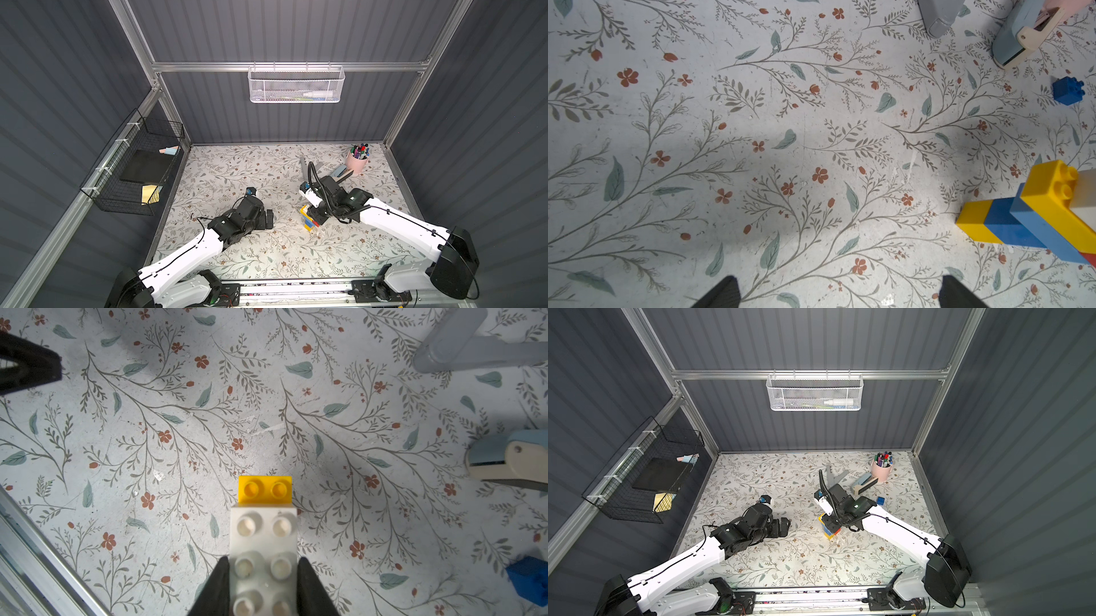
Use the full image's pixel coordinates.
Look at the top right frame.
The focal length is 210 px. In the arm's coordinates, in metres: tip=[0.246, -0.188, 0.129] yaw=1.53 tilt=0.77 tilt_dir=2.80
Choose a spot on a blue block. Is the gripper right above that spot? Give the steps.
Blue block: pixel (1043, 226)
Spot straight below the gripper: (805, 253)
Error right in the image ≈ 0.177 m
Error up in the image ≈ 0.023 m
Image right, in the arm's axes = (cos(yaw), sin(yaw)) = (cos(1.53), sin(1.53)) = (0.041, 0.999)
Image up, in the arm's axes = (-sin(yaw), cos(yaw)) = (-0.999, 0.041)
Move = error right × image right + error up × image up = 0.177 × (0.041, 0.999) + 0.023 × (-0.999, 0.041) = (-0.016, 0.178) m
New position = tip + move = (0.246, -0.188) + (-0.016, 0.178) = (0.230, -0.010) m
Distance to move = √((-0.016)² + 0.178²) = 0.179 m
Lined up (within 0.02 m)? 0.179 ≥ 0.02, so no
